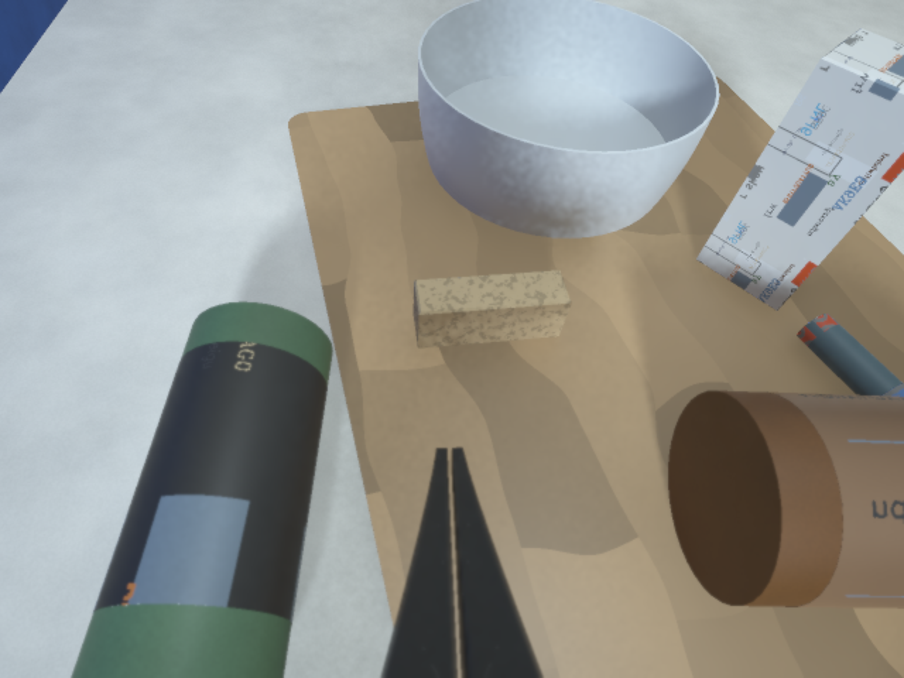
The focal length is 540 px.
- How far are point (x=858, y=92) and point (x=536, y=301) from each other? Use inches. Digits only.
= 4.8
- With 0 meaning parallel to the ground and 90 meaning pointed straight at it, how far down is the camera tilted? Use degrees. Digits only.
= 54
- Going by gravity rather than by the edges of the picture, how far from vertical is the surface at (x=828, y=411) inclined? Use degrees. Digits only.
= 63
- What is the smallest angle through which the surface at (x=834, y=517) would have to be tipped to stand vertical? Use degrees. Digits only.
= 61
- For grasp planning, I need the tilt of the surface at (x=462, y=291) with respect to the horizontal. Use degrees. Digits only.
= 0
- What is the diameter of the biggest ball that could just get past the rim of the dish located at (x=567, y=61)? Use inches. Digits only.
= 5.4
